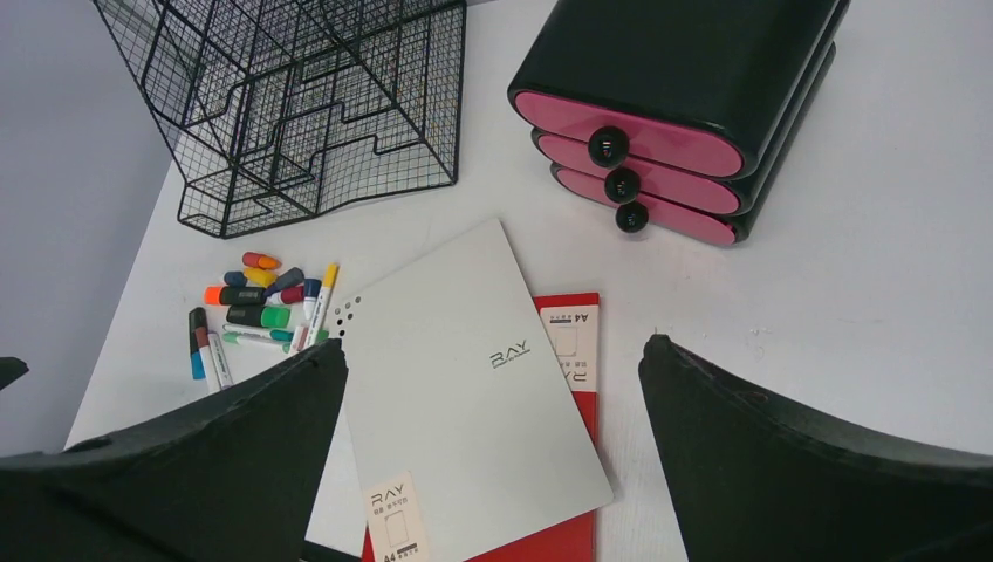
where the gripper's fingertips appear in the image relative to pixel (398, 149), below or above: Below.
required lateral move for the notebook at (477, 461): Left.
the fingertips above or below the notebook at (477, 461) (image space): Above.
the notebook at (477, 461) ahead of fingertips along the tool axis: 9.0 cm.
